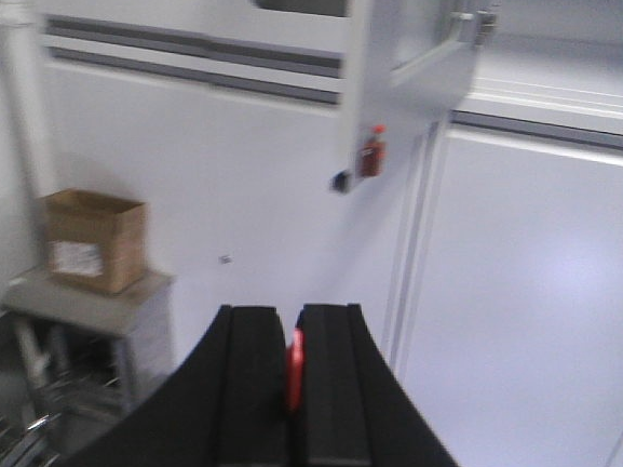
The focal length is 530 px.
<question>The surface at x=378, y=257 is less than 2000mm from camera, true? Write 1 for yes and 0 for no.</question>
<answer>1</answer>
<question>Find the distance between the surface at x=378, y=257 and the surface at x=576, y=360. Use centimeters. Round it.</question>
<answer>39cm</answer>
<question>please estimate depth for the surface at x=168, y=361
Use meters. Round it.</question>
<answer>1.45m</answer>
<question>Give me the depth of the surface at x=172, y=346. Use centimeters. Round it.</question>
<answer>145cm</answer>
